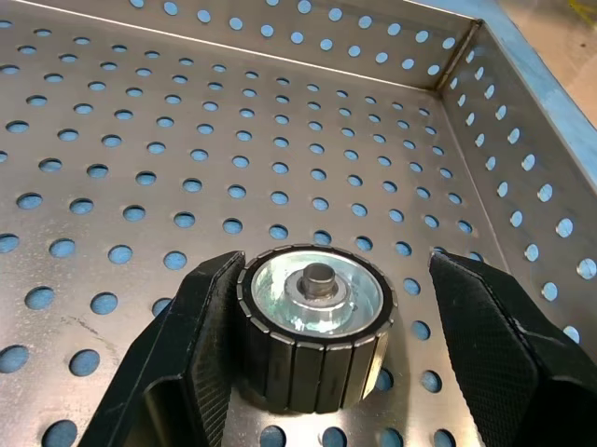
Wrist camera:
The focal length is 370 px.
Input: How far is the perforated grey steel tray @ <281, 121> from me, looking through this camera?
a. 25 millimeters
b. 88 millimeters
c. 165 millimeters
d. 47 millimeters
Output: c.
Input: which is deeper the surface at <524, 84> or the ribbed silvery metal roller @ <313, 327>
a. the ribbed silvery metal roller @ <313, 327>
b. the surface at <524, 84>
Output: b.
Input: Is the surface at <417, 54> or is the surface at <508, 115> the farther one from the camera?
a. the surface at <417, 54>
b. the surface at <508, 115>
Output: a.
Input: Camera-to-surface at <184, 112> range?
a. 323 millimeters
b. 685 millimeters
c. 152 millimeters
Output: c.
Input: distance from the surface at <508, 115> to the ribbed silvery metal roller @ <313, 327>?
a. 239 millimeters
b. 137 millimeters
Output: b.
